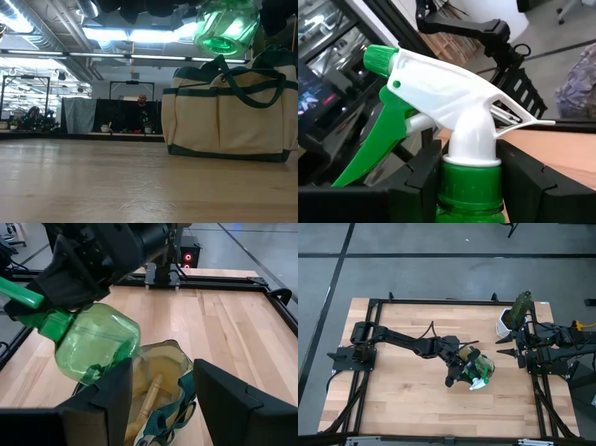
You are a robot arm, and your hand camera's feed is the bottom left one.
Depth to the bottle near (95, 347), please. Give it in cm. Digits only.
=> 16.9
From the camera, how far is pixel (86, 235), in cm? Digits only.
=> 16.6
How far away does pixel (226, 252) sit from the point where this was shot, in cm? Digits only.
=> 345.8
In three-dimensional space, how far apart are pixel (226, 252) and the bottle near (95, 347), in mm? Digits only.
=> 3840
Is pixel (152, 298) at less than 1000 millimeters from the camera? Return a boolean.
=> True
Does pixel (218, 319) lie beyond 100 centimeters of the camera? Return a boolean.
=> False
